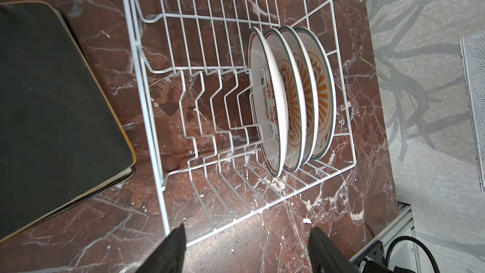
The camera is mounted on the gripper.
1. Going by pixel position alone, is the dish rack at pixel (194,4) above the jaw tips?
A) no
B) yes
B
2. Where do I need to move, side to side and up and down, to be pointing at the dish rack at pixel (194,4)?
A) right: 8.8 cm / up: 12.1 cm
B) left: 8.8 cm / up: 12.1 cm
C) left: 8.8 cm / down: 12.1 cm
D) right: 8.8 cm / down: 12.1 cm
B
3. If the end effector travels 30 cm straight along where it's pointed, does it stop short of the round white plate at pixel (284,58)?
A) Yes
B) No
B
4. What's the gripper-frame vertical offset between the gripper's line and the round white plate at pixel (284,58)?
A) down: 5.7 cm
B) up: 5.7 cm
B
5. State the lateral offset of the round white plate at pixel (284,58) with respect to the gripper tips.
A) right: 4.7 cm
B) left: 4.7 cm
A
